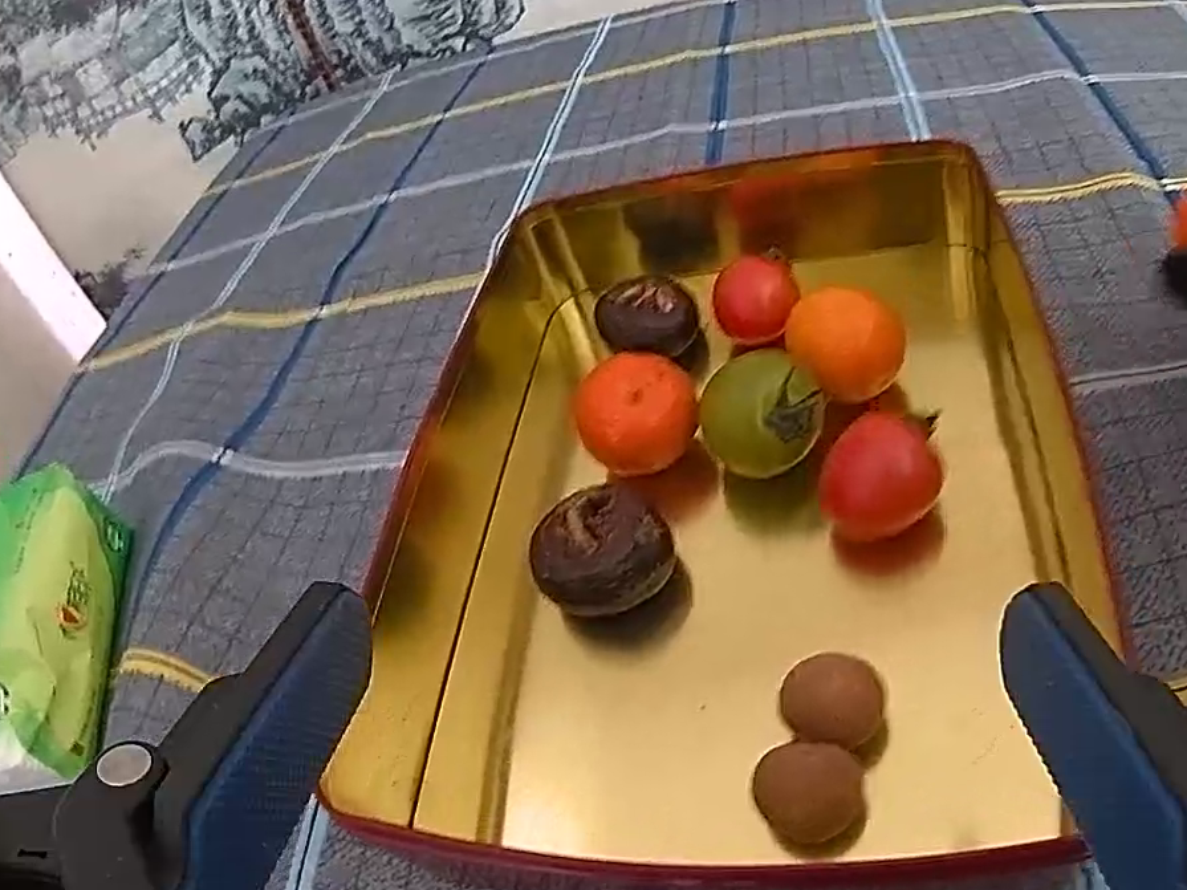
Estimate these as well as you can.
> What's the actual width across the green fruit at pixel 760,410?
3.6cm
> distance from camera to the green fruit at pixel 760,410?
23.1cm
